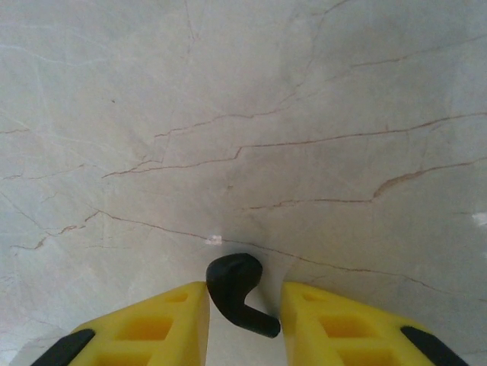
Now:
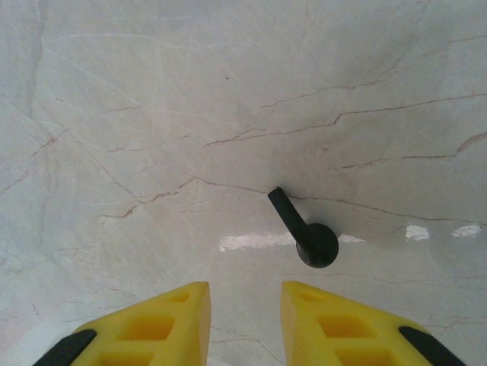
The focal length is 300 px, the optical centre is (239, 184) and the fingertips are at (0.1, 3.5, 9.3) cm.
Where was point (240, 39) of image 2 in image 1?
[120, 54]
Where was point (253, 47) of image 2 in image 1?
[135, 65]
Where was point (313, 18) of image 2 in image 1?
[196, 31]
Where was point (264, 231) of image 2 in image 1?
[178, 272]
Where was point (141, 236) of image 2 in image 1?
[57, 270]
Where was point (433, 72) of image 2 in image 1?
[339, 102]
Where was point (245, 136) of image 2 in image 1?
[142, 168]
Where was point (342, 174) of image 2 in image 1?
[251, 216]
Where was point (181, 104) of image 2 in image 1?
[70, 129]
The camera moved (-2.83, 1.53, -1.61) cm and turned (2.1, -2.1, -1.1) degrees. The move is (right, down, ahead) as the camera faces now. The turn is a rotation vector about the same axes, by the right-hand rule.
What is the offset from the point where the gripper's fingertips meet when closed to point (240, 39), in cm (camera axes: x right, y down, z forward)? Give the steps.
Match in image 1: (120, 54)
Lens distortion: small
Without the rotation = (120, 54) rotated by (-2.1, 2.1, 1.1) degrees = (137, 66)
Disparity in x = 137 - 240 = -103 px
Pixels from centre = 137 - 239 = -102 px
Depth = (focal length * move right - pixels from centre * move ahead) / disparity = (300 * (-2.83) - (-102) * (-1.61)) / (-103) = (-849 - 164.22) / (-103) = -1013.22 / (-103) = 9.8 cm
Right of the camera = (x - centre x) * depth / focal length = (240 - 239) * 9.8 / 300 = 0.0 cm
Down from the camera = (y - centre y) * depth / focal length = (39 - 184) * 9.8 / 300 = -4.7 cm
From the fingertips = (right, down, depth) - fingertips = (0.0, -4.7, 9.8) - (0.1, 3.5, 9.3) = (-0.1, -8.2, 0.5) cm
Between the fingers? no
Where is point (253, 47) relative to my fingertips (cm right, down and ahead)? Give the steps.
Match in image 1: (135, 65)
Lens distortion: small
Without the rotation = (135, 65) rotated by (-2.1, 2.1, 1.1) degrees = (151, 77)
Disparity in x = 151 - 253 = -102 px
Pixels from centre = 151 - 239 = -88 px
Depth = (focal length * move right - pixels from centre * move ahead) / disparity = (300 * (-2.83) - (-88) * (-1.61)) / (-102) = (-849 - 141.68) / (-102) = -990.68 / (-102) = 9.7 cm
Right of the camera = (x - centre x) * depth / focal length = (253 - 239) * 9.7 / 300 = 0.5 cm
Down from the camera = (y - centre y) * depth / focal length = (47 - 184) * 9.7 / 300 = -4.4 cm
From the fingertips = (right, down, depth) - fingertips = (0.5, -4.4, 9.7) - (0.1, 3.5, 9.3) = (0.4, -7.9, 0.4) cm
Between the fingers? no
